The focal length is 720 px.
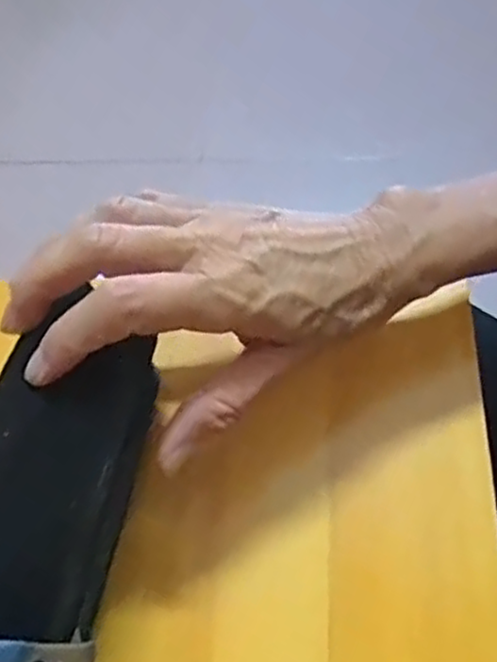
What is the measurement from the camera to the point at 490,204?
29.5 cm

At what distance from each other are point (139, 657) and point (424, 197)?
0.223 meters

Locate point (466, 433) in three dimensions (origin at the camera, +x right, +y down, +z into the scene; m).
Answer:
(0.103, 0.048, 0.335)

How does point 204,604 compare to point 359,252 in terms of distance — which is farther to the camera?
point 204,604

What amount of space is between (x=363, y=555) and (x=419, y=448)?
5.3cm

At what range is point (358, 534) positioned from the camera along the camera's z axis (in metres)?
0.323

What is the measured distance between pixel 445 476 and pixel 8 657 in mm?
187

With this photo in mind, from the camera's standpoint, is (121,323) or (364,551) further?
(364,551)

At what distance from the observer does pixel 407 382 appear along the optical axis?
0.355 m

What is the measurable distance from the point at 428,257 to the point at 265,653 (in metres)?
0.174

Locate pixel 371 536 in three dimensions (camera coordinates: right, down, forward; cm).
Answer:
(5.5, 8.9, 32.3)

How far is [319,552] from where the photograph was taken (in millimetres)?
320

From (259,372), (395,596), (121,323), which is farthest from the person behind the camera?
(395,596)

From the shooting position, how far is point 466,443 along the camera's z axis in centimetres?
33.4

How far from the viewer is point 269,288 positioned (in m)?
0.272

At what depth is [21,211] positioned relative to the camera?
3.818 feet

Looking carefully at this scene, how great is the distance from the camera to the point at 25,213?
1.166m

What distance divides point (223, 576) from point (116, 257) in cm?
14.7

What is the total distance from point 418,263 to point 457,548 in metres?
0.128

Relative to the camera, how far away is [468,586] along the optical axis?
12.33 inches

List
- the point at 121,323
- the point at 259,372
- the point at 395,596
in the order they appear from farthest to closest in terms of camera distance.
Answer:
the point at 395,596
the point at 259,372
the point at 121,323

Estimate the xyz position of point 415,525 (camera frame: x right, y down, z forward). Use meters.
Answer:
(0.075, 0.085, 0.324)

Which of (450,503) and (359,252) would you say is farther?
(450,503)
